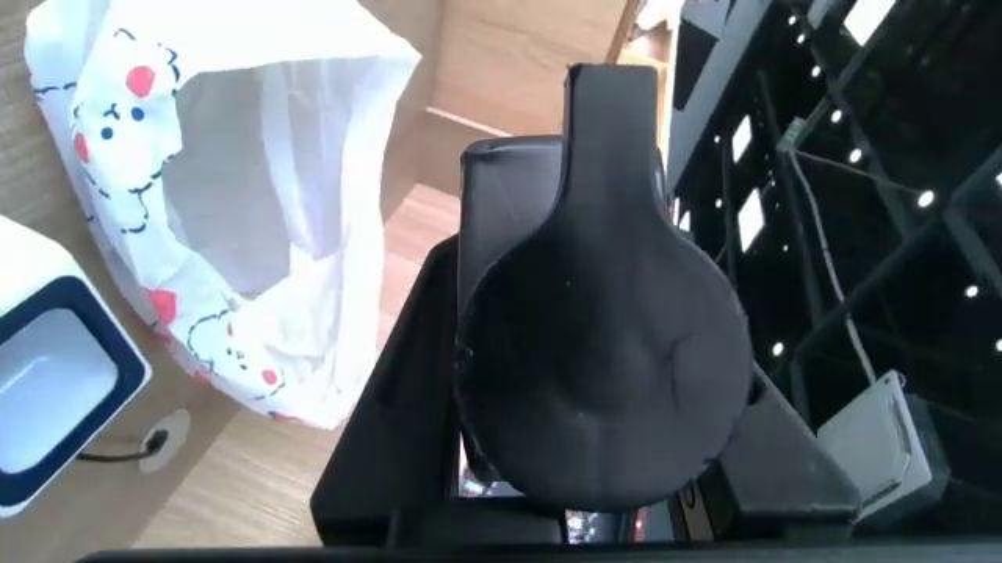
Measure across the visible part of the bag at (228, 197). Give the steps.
Actual span ≈ 22.9 cm
Edges: (69, 174), (381, 220)
Span in pixels = √((381 − 69)² + (220 − 174)²) = 315 px
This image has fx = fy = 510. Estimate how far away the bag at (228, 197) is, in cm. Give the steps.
Depth = focal length × actual span ÷ span in pixels = 510 × 22.9 ÷ 315 = 37.1 cm
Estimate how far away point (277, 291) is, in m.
0.457
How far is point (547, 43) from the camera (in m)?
0.716
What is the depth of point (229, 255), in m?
0.423
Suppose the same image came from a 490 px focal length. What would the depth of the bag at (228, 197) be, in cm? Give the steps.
Depth = focal length × actual span ÷ span in pixels = 490 × 22.9 ÷ 315 = 35.6 cm
